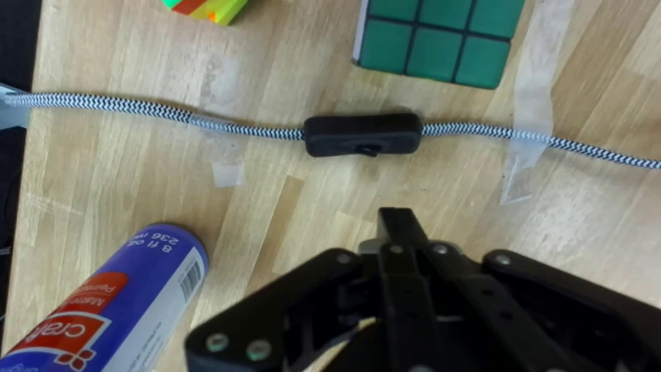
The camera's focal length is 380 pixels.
Operator: In mm, what is the displacement from the camera's optical center to the black inline switch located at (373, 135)? Use the axes x forward, y left, z up.
Robot: (186, -21, 26)
